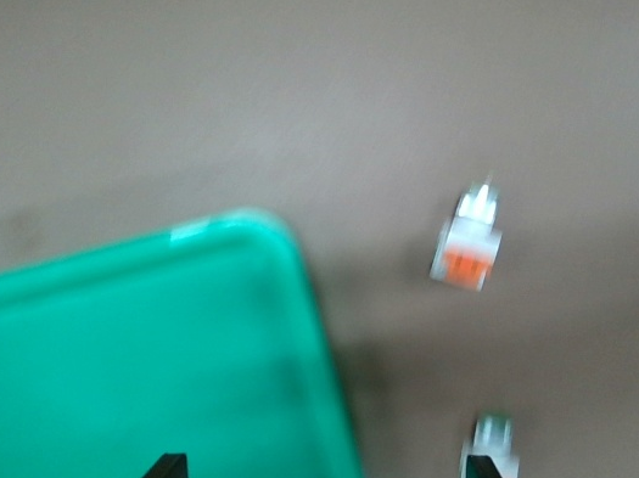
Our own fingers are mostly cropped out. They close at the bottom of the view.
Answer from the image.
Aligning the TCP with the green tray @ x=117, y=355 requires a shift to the left.
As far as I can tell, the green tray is 350 mm from the camera.
